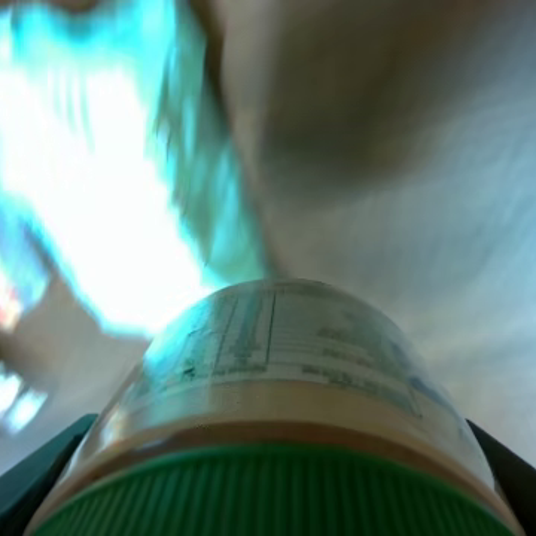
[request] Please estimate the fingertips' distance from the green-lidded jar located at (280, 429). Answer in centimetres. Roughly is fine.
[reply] About 4 centimetres.
